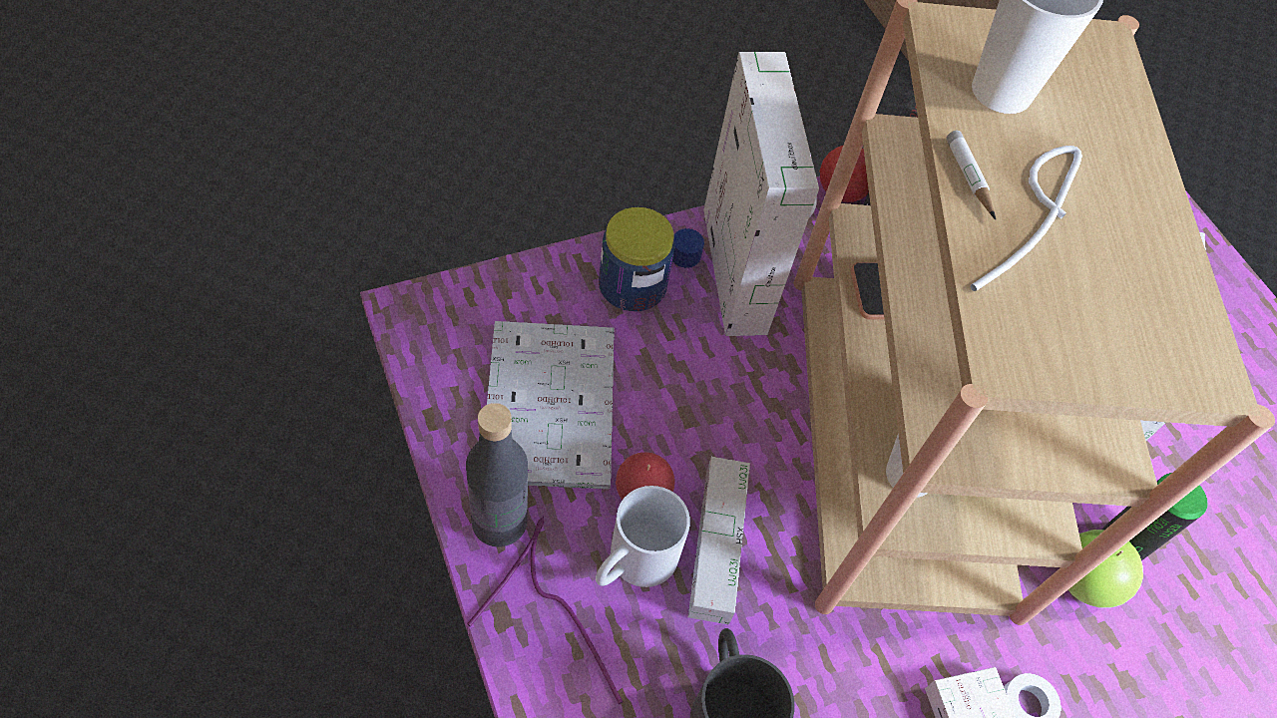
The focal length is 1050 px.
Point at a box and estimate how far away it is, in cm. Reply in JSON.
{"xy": [758, 192], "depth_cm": 110.9}
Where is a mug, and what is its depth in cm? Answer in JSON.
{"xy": [647, 530], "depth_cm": 114.6}
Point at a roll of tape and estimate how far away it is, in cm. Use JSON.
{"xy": [1039, 690], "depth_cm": 108.0}
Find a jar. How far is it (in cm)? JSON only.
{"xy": [636, 258], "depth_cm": 121.6}
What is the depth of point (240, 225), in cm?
211.4
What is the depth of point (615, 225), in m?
1.238
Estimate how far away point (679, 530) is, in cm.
110.3
